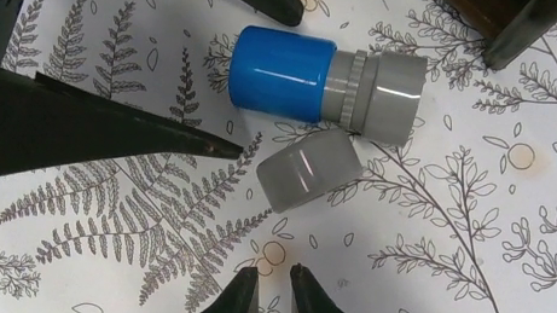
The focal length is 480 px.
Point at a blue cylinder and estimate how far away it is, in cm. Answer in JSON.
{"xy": [279, 69], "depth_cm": 14.7}
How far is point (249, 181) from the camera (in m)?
0.176
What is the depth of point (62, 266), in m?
0.184
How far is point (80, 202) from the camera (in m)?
0.183
